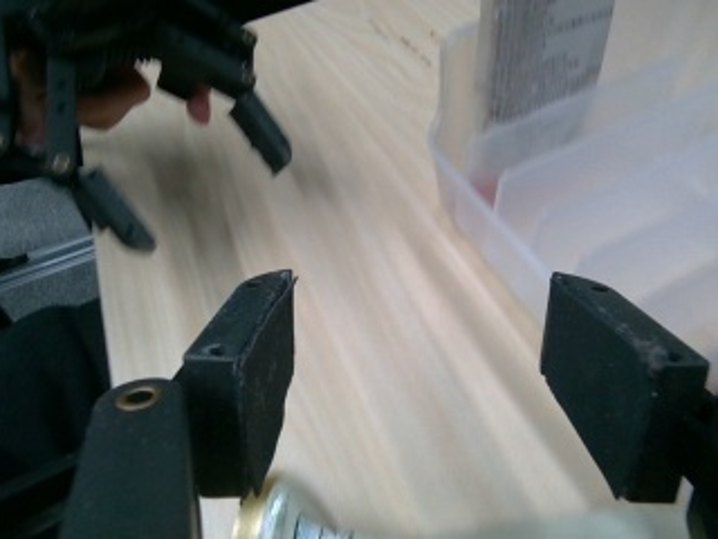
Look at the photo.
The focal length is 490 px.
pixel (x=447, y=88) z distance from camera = 238 mm
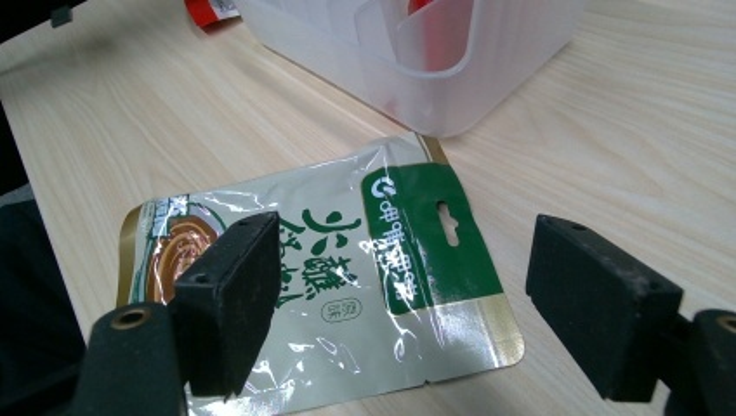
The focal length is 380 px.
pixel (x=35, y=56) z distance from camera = 381 mm
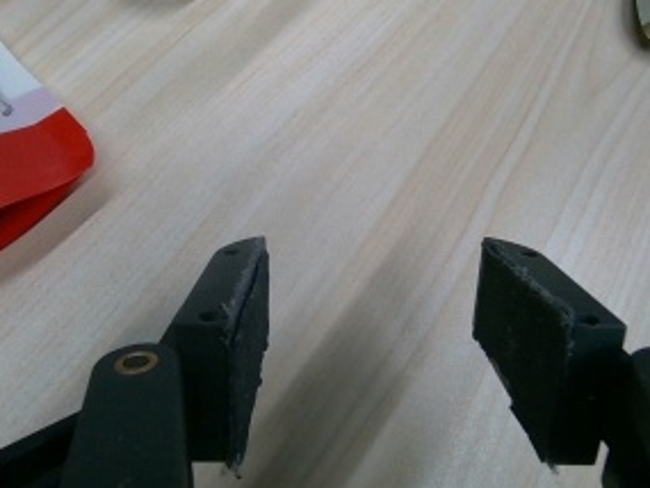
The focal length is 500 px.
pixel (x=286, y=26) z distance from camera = 164 mm
